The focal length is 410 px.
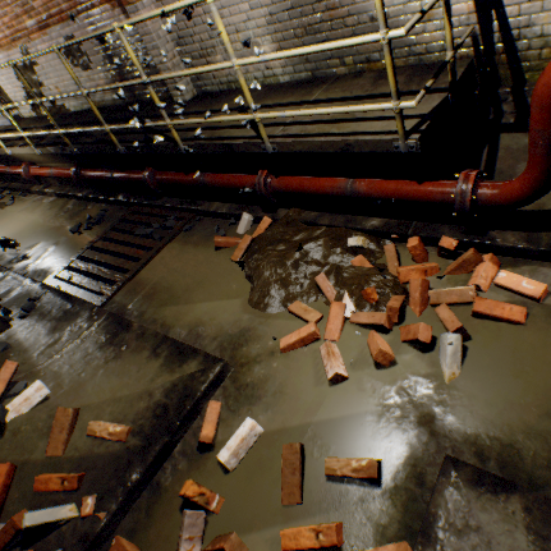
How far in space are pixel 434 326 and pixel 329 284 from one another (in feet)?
2.98

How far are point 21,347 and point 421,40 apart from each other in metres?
4.84

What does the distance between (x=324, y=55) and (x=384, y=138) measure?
1.88m

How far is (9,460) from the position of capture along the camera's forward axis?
302 cm

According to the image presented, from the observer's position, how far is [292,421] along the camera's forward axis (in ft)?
9.08

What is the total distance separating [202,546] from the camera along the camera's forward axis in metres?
2.43

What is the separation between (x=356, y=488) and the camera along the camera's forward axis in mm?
2336

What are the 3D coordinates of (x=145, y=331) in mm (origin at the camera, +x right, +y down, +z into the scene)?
(-1169, 496, 3781)

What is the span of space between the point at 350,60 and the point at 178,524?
4308mm

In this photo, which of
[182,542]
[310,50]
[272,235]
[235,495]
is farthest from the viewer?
[272,235]

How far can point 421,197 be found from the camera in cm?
322

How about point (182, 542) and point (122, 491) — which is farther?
point (122, 491)

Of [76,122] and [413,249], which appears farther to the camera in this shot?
[76,122]

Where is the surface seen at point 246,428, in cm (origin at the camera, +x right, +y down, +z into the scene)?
(-19, 100, 277)

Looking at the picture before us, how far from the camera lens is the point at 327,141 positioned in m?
3.33

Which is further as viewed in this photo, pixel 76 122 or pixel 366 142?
pixel 76 122

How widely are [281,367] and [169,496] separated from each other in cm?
109

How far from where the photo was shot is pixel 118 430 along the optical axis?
2.99m

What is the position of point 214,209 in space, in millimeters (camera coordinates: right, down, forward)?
(-742, -827, 5007)

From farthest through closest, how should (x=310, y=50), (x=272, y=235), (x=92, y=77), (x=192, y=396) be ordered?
1. (x=92, y=77)
2. (x=272, y=235)
3. (x=192, y=396)
4. (x=310, y=50)

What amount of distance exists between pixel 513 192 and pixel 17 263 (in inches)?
253

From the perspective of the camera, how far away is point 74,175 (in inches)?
260

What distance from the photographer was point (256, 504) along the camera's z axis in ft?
8.13
